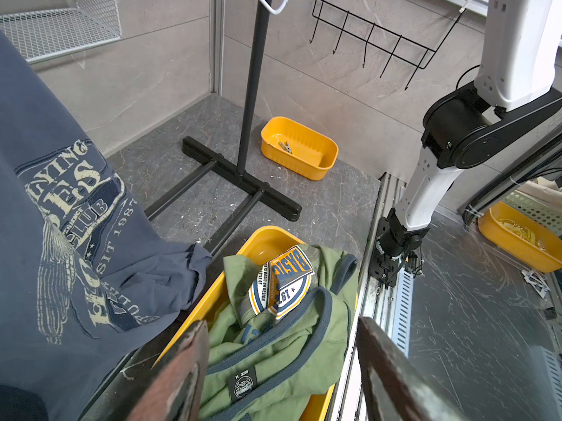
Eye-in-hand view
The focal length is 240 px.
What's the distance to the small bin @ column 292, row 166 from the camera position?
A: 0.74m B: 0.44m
A
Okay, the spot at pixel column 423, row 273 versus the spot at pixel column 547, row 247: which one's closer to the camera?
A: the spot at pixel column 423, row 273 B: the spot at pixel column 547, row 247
A
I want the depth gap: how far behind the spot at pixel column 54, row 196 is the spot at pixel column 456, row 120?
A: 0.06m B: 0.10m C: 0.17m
A
